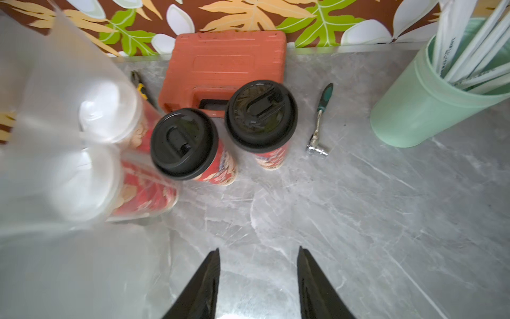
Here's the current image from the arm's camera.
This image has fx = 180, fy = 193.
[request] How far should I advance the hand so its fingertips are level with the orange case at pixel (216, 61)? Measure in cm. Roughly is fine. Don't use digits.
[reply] thirty-eight centimetres
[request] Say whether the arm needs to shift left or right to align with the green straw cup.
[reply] right
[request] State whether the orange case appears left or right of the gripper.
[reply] left
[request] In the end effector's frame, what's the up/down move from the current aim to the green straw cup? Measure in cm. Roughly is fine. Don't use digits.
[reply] four centimetres up
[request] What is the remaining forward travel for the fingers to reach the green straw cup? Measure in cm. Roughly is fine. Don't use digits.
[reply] nineteen centimetres
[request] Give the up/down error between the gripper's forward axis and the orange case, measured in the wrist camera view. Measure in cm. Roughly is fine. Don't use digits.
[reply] nine centimetres up
